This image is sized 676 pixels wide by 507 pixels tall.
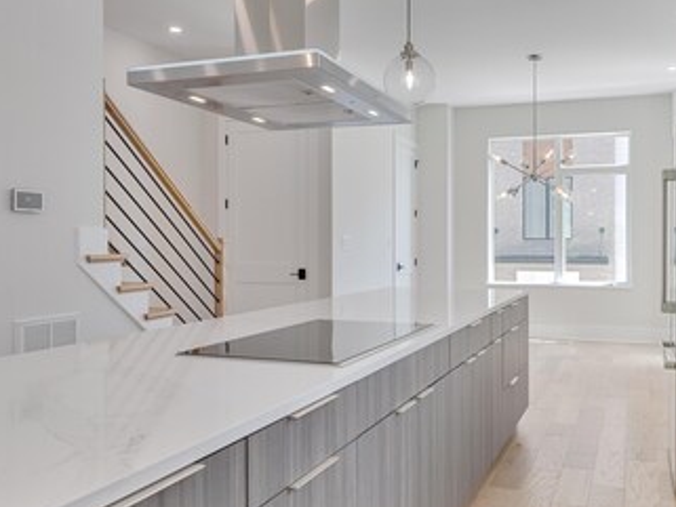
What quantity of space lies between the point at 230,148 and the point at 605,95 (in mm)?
4354

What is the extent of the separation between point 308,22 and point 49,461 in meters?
1.86

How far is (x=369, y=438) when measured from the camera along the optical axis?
178cm

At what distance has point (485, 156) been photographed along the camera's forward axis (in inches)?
334

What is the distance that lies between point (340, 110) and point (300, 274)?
388cm

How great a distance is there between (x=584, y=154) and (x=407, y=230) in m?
2.35

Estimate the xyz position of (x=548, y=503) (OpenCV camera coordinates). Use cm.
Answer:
(98, 116, 304)

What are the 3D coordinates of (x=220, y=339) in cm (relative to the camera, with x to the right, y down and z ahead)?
(-38, 28, 225)

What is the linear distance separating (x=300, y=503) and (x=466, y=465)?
156cm

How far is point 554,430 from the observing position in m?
4.23

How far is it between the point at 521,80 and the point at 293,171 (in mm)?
2661

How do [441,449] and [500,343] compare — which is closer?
[441,449]

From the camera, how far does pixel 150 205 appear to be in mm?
5701

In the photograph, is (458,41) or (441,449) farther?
(458,41)

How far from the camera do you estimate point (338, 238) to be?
6.52 m

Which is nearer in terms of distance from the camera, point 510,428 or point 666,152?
point 510,428

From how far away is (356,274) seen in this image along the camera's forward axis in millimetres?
6953

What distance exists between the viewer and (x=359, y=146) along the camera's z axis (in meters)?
7.07

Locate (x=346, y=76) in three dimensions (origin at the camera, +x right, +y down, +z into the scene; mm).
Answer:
(35, -583, 2269)

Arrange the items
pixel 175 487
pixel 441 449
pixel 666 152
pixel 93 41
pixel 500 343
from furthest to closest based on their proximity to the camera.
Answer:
pixel 666 152 > pixel 93 41 > pixel 500 343 > pixel 441 449 > pixel 175 487

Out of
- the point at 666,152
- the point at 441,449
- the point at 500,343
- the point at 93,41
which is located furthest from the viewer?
the point at 666,152

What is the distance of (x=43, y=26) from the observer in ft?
12.3

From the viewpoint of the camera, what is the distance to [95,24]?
13.3 ft
